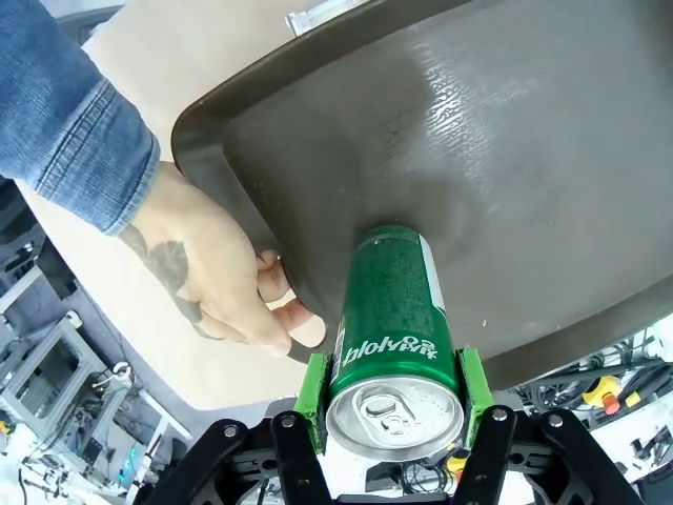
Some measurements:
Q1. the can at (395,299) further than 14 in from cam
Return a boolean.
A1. false

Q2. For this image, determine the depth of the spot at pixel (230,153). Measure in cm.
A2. around 22.8 cm

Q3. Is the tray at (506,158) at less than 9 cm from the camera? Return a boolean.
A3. false

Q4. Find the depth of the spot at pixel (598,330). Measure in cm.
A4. around 25.1 cm

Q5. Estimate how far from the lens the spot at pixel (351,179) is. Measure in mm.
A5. around 229 mm

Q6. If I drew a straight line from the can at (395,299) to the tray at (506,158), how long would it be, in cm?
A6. around 12.5 cm

